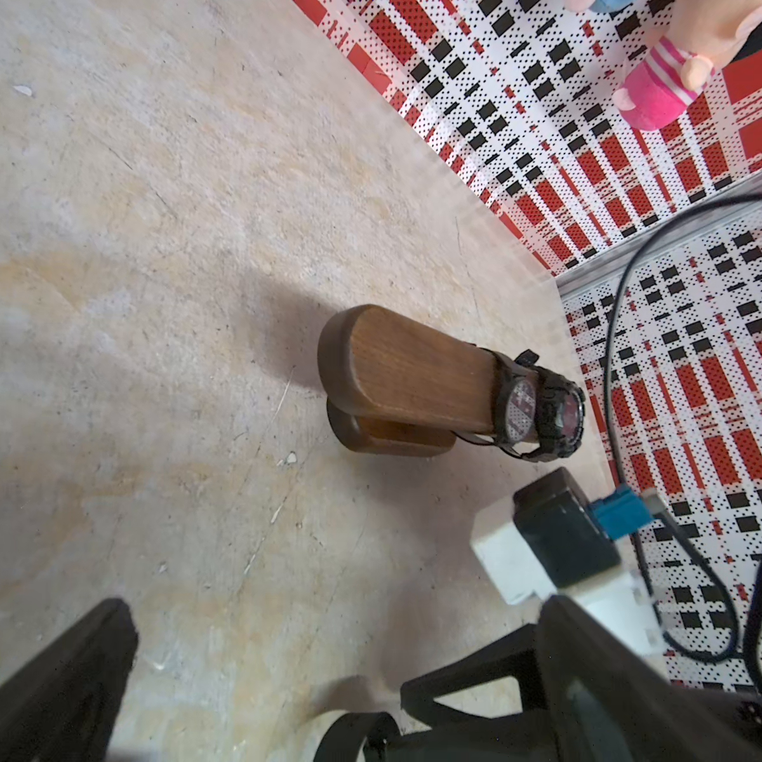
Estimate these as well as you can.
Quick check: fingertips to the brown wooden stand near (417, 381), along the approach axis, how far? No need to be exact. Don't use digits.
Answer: thirteen centimetres
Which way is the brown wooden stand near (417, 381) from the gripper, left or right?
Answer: right
